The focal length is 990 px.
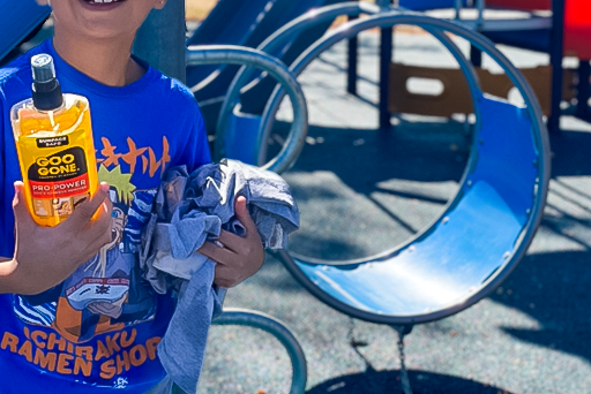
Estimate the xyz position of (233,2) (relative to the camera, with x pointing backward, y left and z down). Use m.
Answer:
(-6.98, 0.44, -1.37)

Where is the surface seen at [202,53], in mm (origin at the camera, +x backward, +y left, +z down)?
(-2144, 202, -312)

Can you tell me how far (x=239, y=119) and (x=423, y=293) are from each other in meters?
1.59

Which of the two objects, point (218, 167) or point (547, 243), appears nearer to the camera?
point (218, 167)

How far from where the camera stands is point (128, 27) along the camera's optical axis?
1.47 metres

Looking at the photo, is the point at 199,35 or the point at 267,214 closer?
the point at 267,214

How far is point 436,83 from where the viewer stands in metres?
8.92

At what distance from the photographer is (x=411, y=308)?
3.24 meters

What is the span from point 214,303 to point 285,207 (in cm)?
19

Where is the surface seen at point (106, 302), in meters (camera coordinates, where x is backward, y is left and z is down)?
(-1.57, 0.30, 0.17)

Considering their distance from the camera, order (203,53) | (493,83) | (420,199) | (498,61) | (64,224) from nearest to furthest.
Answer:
(64,224) < (203,53) < (498,61) < (420,199) < (493,83)

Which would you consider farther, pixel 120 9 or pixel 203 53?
pixel 203 53

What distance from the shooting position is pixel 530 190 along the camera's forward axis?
345cm

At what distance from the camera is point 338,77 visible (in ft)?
29.7

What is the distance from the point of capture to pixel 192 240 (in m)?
1.49

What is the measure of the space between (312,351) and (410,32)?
825 cm

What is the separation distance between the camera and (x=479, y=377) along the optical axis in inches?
133

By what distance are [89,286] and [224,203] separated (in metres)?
0.26

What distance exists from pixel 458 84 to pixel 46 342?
17.9ft

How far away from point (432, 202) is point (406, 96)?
1.75 m

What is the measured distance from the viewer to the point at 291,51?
600 cm

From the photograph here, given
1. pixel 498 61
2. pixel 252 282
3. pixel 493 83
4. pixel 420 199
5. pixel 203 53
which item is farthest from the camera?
pixel 493 83

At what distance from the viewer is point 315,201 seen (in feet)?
17.6
